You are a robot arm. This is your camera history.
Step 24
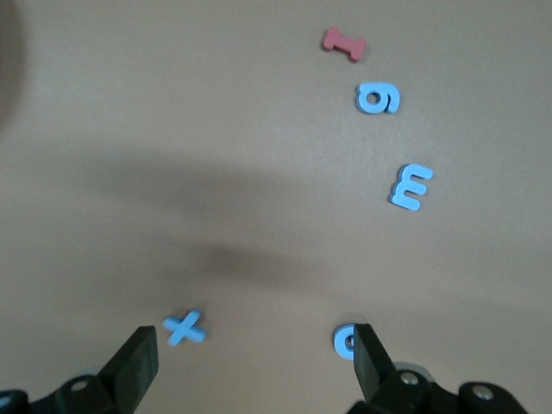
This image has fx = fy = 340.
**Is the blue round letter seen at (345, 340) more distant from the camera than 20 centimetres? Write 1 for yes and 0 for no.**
1

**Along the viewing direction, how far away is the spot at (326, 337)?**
Roughly 30.5 centimetres.

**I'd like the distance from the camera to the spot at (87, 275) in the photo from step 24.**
It's 30.4 centimetres away.

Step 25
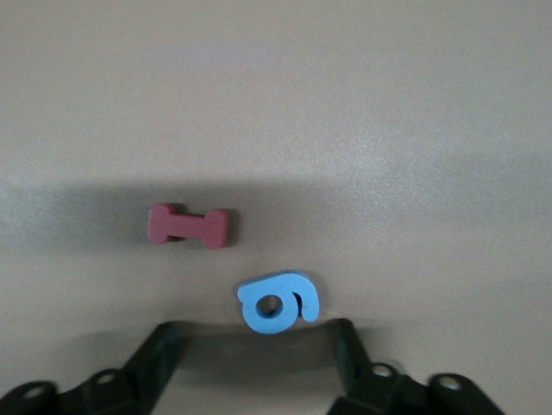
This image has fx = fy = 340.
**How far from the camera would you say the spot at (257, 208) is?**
Roughly 14.9 centimetres.

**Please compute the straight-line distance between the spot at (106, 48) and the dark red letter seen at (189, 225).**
Around 8.6 centimetres, point to point.

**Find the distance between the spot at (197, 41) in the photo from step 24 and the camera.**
Roughly 27.4 centimetres.

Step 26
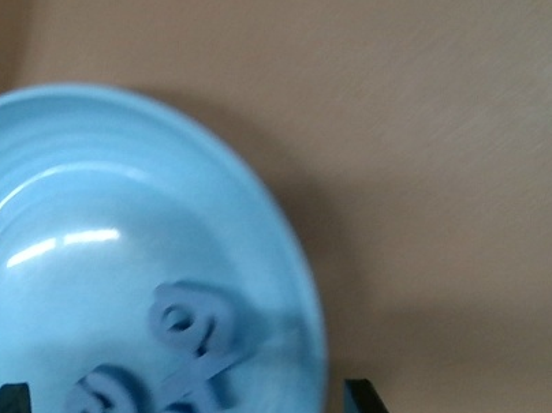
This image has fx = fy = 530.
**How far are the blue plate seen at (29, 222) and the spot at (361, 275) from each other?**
Around 14.0 centimetres.

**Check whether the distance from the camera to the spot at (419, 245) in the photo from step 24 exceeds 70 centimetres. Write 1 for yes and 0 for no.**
0

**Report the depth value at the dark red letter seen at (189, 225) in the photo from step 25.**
The depth is 14.0 centimetres.

